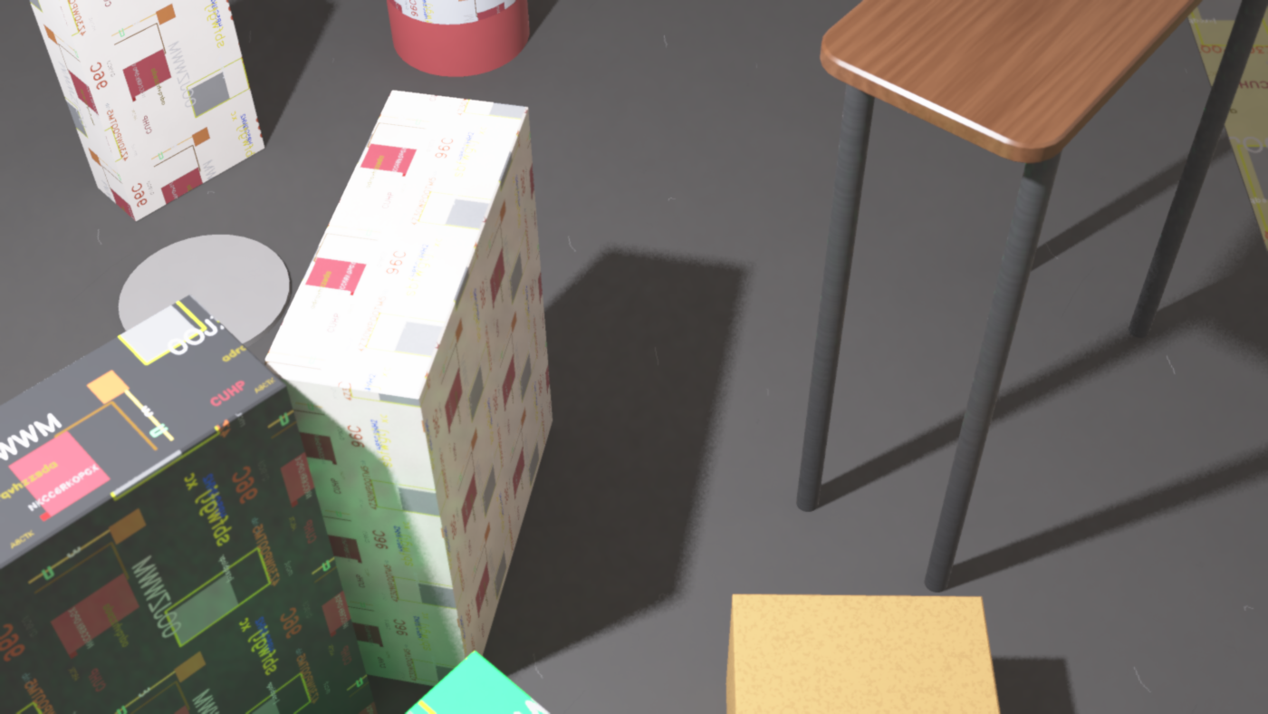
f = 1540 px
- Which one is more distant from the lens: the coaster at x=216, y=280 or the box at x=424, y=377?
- The coaster
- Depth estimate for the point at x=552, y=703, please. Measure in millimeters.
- 675 millimetres
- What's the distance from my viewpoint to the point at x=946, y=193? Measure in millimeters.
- 888 millimetres
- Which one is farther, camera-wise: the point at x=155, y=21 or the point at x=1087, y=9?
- The point at x=155, y=21
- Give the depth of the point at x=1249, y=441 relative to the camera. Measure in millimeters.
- 767 millimetres
